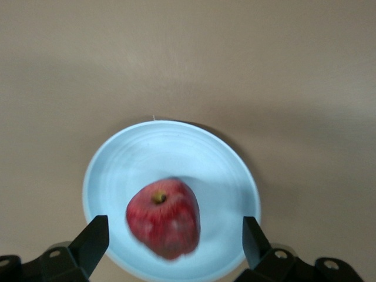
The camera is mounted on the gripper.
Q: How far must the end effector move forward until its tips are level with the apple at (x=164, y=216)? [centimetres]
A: about 3.7 centimetres
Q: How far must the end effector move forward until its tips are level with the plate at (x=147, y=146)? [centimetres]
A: about 9.8 centimetres
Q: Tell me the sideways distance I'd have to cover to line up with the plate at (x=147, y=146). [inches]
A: 1.5 inches to the left
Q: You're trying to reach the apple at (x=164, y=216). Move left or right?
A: left
